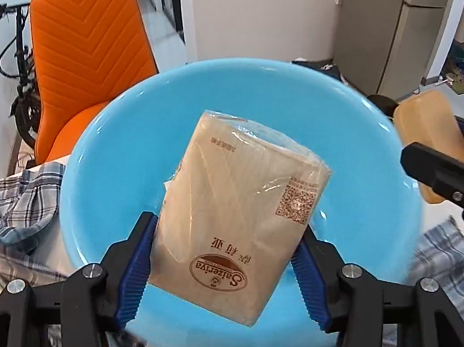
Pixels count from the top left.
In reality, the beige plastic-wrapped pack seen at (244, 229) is 6 centimetres wide.
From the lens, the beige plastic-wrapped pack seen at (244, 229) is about 10 centimetres away.
